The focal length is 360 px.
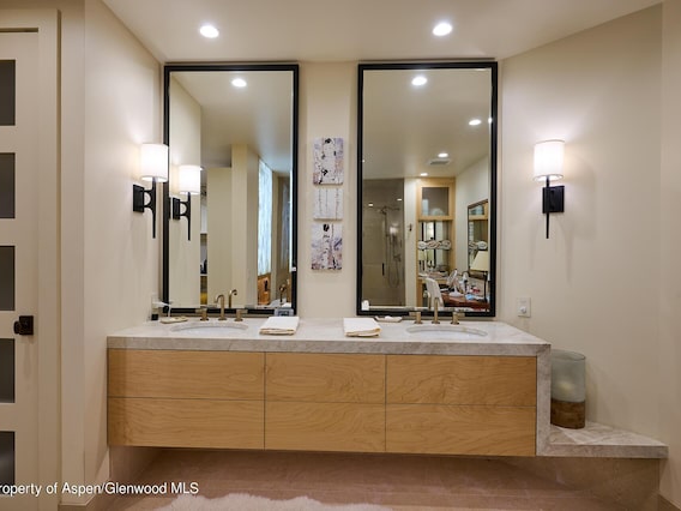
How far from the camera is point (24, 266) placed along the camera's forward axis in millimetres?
1709

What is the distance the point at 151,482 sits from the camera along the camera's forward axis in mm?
2085

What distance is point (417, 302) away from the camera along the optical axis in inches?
97.3

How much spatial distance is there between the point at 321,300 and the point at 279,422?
86 cm

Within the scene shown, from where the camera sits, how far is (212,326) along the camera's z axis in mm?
2330

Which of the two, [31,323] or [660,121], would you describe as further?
[660,121]

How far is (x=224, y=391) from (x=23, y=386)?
3.15ft

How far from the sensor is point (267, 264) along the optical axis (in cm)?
247

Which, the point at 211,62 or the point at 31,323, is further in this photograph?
the point at 211,62

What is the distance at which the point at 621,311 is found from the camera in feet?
6.90

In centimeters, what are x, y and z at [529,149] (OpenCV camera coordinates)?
(120, -68, 237)

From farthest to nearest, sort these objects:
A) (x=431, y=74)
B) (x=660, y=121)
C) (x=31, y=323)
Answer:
(x=431, y=74) > (x=660, y=121) > (x=31, y=323)

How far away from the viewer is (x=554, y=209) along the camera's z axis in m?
2.27

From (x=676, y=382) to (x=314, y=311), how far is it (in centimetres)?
199

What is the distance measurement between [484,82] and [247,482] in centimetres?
292

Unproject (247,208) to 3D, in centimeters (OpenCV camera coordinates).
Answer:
(-65, -33, 247)

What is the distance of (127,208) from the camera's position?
205cm

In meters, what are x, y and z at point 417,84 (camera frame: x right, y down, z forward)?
(0.51, -1.14, 2.45)

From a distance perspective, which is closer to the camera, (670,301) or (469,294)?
(670,301)

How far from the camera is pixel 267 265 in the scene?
97.2 inches

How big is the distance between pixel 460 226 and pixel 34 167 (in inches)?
96.2

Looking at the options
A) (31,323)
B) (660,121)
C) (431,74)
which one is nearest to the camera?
(31,323)

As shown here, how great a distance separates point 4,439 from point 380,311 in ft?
7.04
